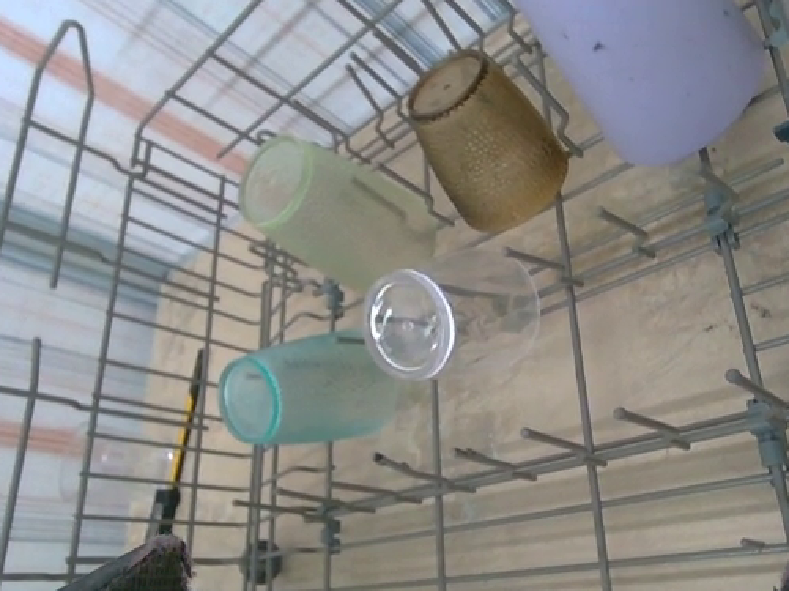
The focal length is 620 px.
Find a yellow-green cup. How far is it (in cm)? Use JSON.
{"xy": [331, 207], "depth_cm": 36.9}
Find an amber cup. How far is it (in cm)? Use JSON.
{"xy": [484, 136], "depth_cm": 32.1}
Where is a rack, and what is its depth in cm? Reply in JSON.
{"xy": [759, 424], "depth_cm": 26.8}
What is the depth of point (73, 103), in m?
0.623
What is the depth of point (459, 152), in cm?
32.7
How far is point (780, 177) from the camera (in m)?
0.328
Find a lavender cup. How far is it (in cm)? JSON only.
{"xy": [646, 65], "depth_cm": 26.9}
